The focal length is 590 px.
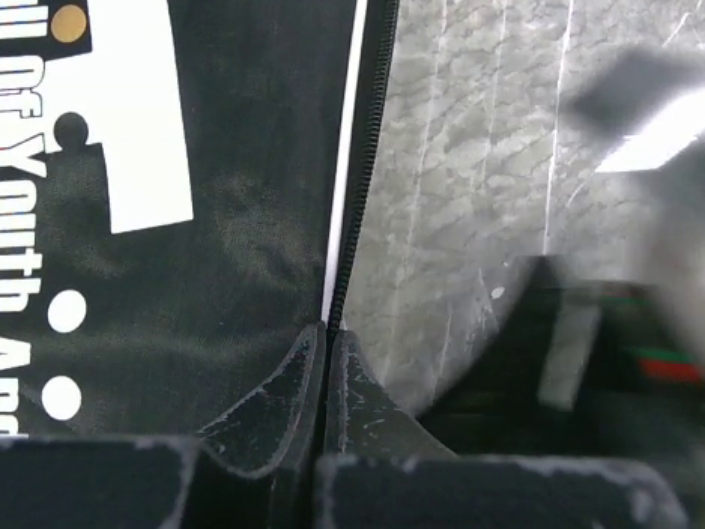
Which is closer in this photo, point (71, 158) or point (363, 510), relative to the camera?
point (363, 510)

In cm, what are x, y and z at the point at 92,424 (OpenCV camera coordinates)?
(-9.0, 5.5, 20.2)

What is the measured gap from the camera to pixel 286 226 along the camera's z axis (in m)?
0.201

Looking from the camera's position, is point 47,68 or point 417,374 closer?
point 47,68

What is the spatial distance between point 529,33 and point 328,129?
0.171 m

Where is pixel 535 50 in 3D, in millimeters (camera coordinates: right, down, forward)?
(98, -115, 314)

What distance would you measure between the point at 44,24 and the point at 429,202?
0.177 metres

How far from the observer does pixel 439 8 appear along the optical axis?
29.5 cm

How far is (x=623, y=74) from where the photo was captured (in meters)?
0.131

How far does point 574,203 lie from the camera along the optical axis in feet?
1.049

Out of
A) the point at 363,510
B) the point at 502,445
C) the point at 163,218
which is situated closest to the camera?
the point at 363,510

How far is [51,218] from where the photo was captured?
20.7 centimetres

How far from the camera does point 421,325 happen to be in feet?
0.942

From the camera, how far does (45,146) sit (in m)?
0.207

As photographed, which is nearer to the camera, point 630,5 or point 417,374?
point 417,374

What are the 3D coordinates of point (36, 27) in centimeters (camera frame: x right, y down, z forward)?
(-11.1, -8.4, 20.8)

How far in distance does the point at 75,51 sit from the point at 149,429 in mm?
134

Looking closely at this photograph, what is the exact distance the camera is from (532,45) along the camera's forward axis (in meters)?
0.313

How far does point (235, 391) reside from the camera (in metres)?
0.200

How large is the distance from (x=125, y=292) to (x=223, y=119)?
0.069 meters

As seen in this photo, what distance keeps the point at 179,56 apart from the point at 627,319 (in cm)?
16.8

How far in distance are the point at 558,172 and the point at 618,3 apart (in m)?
0.109

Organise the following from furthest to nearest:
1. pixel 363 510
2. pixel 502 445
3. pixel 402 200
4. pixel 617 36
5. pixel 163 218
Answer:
pixel 617 36 → pixel 402 200 → pixel 163 218 → pixel 502 445 → pixel 363 510
